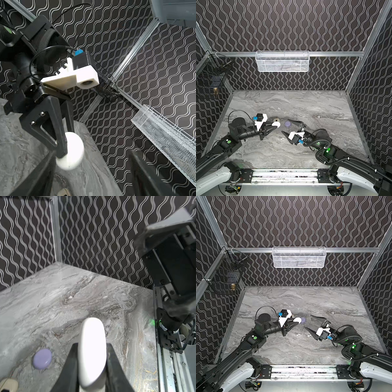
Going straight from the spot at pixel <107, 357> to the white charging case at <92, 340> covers 1.5 cm.
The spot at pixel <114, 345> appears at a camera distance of 39.2 cm.
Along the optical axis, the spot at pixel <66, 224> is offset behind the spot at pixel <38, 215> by 11.1 cm.
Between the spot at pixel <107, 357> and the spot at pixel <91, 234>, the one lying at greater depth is the spot at pixel <91, 234>.
